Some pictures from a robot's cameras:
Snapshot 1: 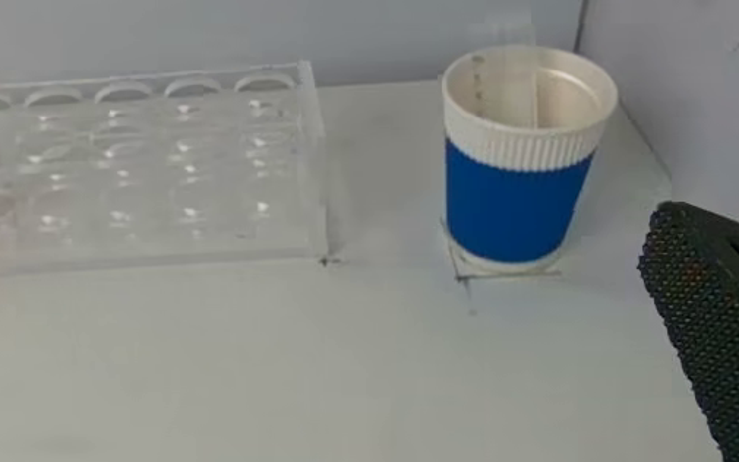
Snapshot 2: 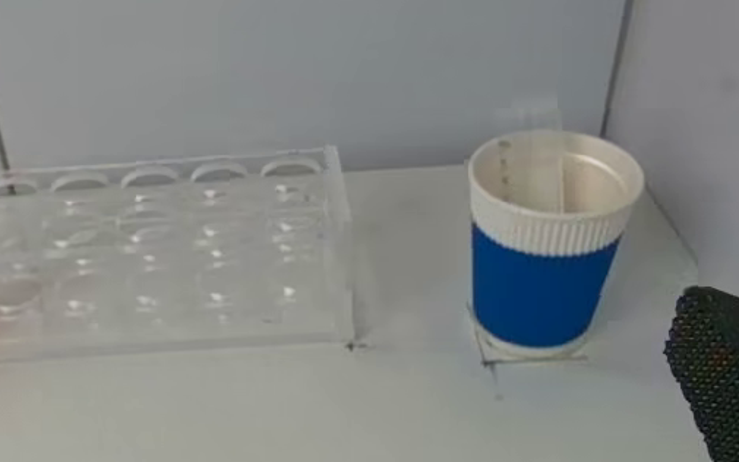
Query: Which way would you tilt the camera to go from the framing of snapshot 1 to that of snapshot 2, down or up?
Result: up
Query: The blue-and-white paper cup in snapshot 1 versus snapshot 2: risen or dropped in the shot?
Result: risen
